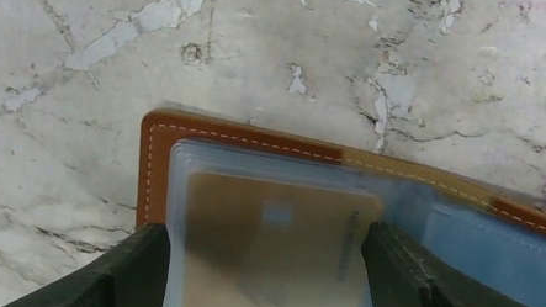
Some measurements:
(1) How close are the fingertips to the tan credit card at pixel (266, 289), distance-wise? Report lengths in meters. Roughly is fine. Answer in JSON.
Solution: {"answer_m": 0.02}
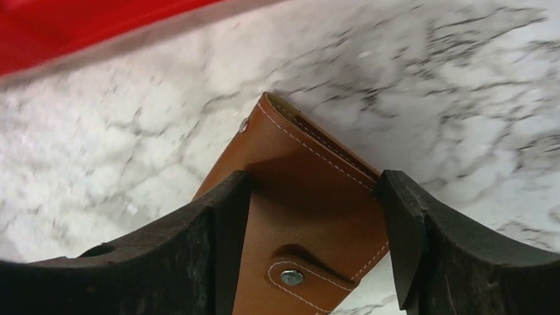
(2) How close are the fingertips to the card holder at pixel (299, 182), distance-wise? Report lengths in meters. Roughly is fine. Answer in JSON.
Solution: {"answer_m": 0.01}
